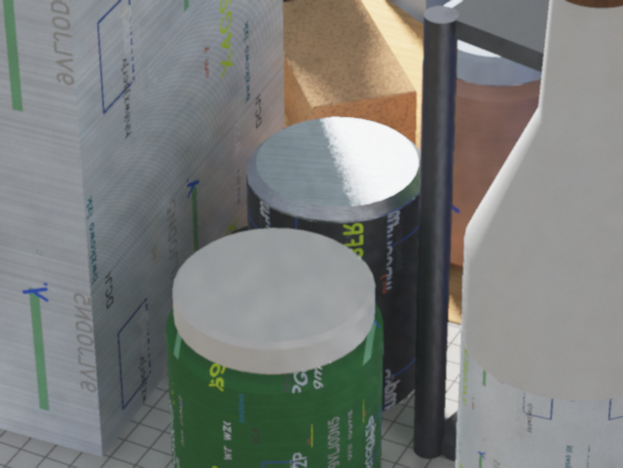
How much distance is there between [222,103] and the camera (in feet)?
3.37

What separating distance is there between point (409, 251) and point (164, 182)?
4.14 inches

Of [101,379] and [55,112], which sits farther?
[101,379]

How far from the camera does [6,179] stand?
92.8 centimetres

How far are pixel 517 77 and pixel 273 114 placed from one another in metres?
0.12

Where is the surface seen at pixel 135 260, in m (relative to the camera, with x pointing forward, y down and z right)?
(0.978, 0.011, -0.072)

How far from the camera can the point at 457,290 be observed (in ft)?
3.57

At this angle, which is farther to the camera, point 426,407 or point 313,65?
point 313,65

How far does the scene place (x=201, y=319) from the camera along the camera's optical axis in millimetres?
882

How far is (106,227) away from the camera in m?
0.94

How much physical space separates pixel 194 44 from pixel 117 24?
0.08 m

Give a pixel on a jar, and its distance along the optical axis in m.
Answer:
(274,355), 0.872 m

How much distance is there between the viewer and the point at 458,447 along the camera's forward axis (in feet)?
2.76

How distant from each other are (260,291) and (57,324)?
10.5cm

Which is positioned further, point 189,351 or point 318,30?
point 318,30

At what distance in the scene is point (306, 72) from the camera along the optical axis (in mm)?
1174

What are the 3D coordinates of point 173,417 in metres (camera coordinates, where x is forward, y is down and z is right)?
(0.921, 0.070, -0.053)

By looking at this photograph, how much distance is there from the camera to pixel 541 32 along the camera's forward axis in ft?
2.84
